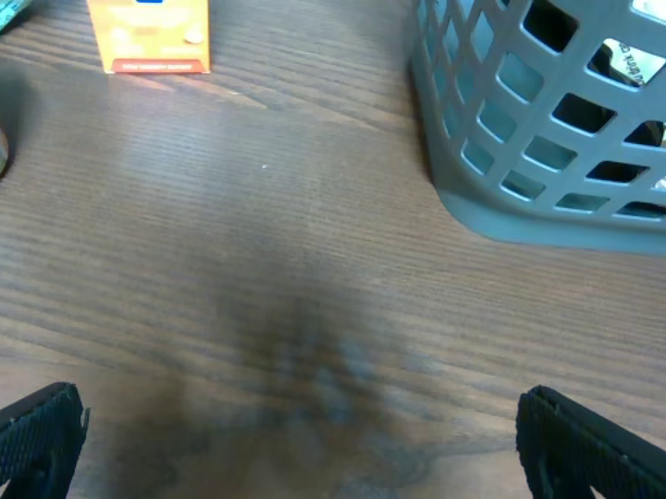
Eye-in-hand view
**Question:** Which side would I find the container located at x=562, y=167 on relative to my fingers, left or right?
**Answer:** right

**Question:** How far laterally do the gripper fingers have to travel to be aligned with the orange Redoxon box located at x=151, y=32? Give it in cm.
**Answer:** 8.9 centimetres left

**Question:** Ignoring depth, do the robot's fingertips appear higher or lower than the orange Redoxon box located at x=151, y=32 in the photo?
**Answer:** lower

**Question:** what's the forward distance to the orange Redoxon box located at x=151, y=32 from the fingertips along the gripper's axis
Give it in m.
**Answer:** roughly 0.229 metres

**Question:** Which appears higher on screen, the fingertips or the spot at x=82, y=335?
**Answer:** the spot at x=82, y=335

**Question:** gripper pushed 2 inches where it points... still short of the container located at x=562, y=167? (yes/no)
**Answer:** yes

